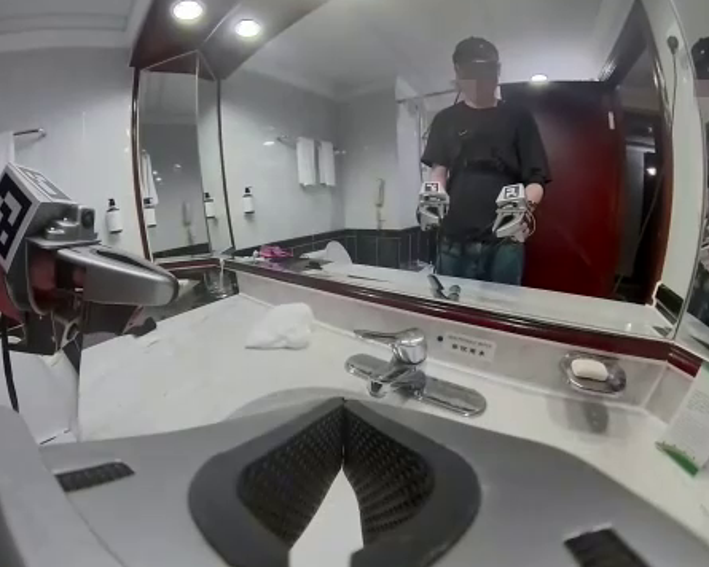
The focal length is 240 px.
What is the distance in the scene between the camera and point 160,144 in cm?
103.8

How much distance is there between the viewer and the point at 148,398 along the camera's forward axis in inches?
13.84

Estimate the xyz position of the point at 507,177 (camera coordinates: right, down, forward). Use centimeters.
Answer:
(60.8, -41.5, 81.3)

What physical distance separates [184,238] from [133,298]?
1.545m

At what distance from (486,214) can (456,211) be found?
128mm

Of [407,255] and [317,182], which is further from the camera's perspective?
[407,255]

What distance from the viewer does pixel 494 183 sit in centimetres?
84.1

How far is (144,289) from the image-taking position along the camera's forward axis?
15.4 cm

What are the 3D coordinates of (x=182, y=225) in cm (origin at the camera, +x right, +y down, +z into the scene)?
(-111.6, -37.4, 132.4)

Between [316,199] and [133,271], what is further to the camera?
[316,199]

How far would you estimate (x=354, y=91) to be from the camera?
1744mm

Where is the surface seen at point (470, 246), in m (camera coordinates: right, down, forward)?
(0.505, -0.160, 0.978)

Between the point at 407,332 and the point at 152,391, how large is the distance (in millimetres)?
513

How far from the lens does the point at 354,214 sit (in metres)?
2.115

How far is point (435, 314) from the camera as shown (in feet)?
1.465

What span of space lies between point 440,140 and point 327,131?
1274mm

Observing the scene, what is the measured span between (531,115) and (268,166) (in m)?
1.523

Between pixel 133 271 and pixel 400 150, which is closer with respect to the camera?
pixel 133 271

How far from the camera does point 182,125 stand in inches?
42.26

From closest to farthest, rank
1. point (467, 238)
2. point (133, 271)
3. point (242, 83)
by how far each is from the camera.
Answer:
point (133, 271)
point (467, 238)
point (242, 83)

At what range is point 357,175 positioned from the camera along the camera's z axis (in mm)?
1978

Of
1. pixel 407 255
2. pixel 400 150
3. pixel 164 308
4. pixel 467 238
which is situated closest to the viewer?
pixel 164 308

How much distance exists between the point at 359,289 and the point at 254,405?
12.74 inches
